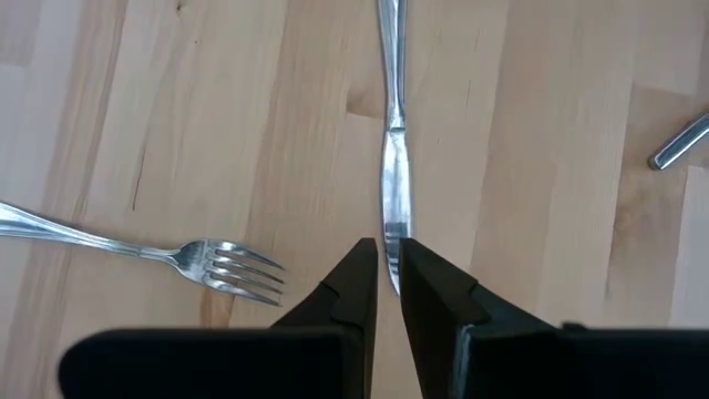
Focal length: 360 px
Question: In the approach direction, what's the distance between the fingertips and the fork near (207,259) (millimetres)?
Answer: It's 89 mm.

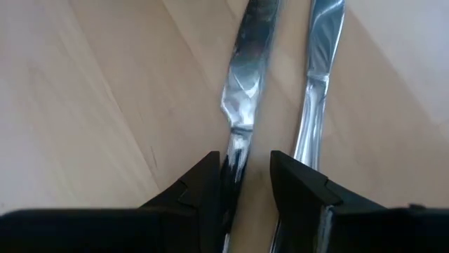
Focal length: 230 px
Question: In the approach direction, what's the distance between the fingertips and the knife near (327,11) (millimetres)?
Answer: It's 50 mm.

